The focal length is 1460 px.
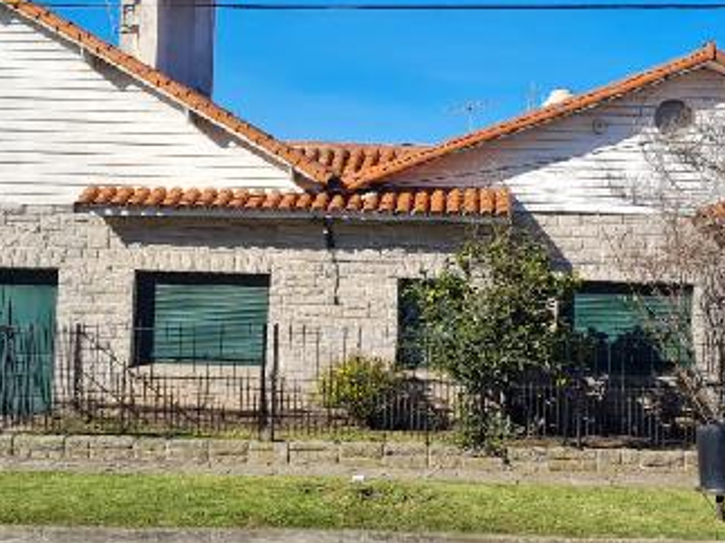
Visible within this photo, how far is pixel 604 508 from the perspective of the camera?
45.4 feet

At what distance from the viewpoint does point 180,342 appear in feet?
65.3

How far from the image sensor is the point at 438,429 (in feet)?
62.0

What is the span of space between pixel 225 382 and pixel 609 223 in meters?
5.60

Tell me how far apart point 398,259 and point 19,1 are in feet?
20.9

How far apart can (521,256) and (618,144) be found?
9.78 feet

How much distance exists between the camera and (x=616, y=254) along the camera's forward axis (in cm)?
1953

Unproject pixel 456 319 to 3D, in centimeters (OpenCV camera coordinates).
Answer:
(112, 57, 1731)

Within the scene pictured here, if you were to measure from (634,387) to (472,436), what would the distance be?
294 centimetres

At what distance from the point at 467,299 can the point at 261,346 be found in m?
3.50

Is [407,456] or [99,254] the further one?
[99,254]

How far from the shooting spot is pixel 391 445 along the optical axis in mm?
16829

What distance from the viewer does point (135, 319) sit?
19906 mm

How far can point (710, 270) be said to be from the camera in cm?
1768

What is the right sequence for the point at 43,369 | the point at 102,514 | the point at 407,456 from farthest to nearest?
the point at 43,369 > the point at 407,456 > the point at 102,514

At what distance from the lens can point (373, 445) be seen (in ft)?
55.0

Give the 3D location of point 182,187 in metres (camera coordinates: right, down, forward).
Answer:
(-2.46, -1.16, 20.18)

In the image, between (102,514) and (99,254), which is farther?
(99,254)

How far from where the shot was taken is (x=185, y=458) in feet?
55.3

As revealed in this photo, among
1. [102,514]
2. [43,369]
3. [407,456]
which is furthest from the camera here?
[43,369]

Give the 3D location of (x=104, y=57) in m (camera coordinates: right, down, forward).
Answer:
(-3.54, -2.95, 20.24)

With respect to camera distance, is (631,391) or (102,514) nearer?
(102,514)

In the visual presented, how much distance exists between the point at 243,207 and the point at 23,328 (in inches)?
144
